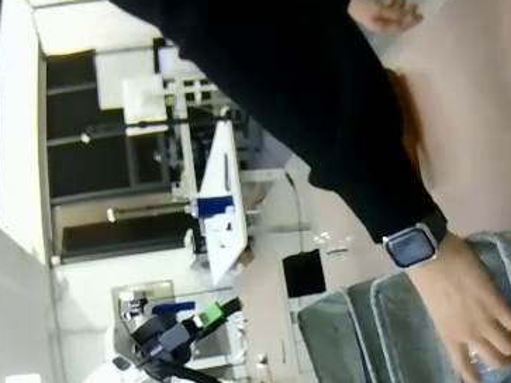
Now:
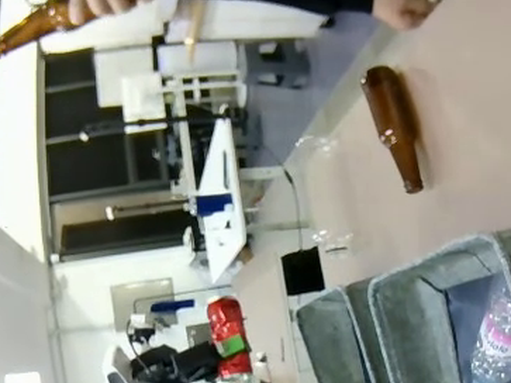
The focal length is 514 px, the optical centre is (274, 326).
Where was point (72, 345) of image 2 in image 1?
[73, 347]
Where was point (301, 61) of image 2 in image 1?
hidden
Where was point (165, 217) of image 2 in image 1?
[166, 219]
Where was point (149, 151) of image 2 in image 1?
[151, 153]
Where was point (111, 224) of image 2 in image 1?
[112, 226]
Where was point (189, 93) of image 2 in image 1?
[190, 95]
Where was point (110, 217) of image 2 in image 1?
[111, 219]
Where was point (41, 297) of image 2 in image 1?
[42, 299]
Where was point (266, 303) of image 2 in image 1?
[267, 305]
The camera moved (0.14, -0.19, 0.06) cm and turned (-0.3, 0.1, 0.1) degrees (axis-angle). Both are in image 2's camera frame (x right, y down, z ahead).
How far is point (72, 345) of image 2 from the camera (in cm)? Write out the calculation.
In image 1: (73, 347)
Lens distortion: too large to triangulate
Estimated depth ≈ 514.6 cm
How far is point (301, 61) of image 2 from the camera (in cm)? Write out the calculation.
In image 1: hidden, so can't triangulate
Estimated depth ≈ 323.7 cm
